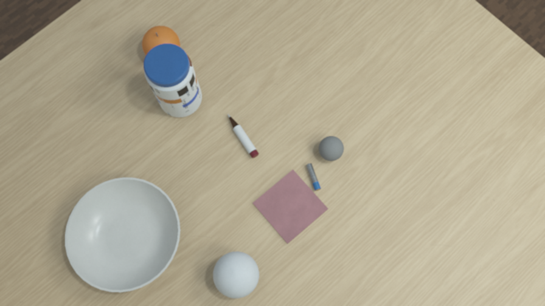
Operator: Depth to the ball seen at x=236, y=274, please. Use m. Return JSON.
Robot: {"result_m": 0.772}
Operator: Camera distance of the marker seen at x=244, y=138 in m? Return JSON.
Robot: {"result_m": 0.888}
Operator: Give me the range from the camera to pixel x=166, y=82. Use m. Return JSON.
Robot: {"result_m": 0.789}
Operator: So how far away from us is the tile seen at x=290, y=206 in this picture in m? Return JSON.
Robot: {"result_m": 0.864}
Operator: camera to pixel x=79, y=226 distance pls
Use m. Return JSON.
Robot: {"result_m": 0.838}
